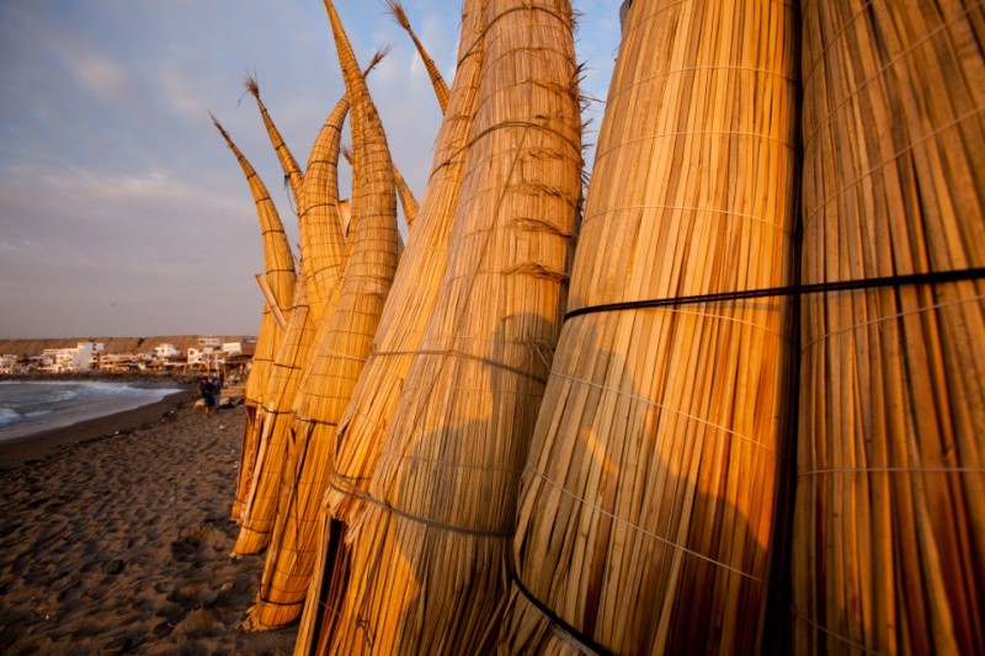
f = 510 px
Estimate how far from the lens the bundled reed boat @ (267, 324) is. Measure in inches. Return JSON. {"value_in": 198.9}
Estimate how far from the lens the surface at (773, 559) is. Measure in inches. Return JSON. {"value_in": 55.2}
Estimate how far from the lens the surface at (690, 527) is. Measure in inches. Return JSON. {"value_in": 54.8}
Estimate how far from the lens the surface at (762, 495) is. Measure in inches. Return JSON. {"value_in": 55.2}
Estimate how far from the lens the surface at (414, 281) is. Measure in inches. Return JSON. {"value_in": 90.6}
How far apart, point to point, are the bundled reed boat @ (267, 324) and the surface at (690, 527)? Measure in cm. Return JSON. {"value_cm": 463.5}
